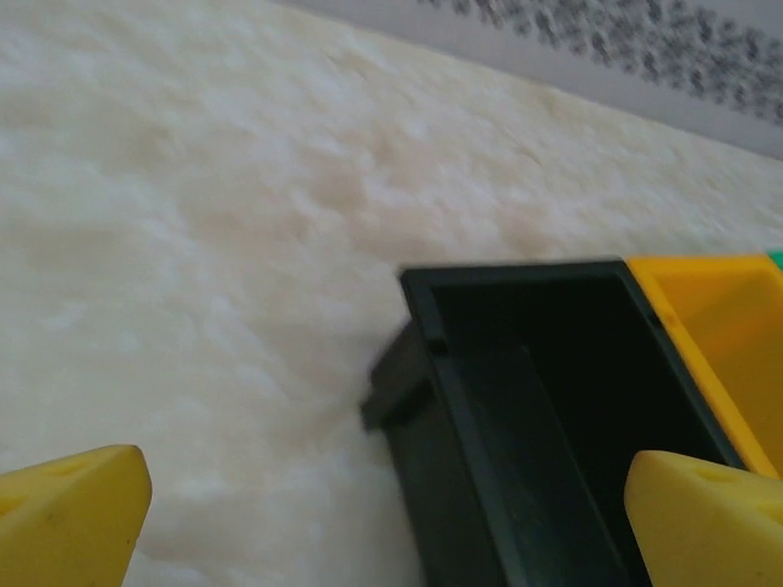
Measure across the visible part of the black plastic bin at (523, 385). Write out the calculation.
Actual size ~ 13.6 cm
Opposite edges: (385, 432), (715, 419)
Size in the image = sqrt((715 - 385)**2 + (432 - 419)**2) = 330 px
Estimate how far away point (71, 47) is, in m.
0.289
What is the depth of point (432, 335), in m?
0.167
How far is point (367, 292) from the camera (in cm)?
26.7
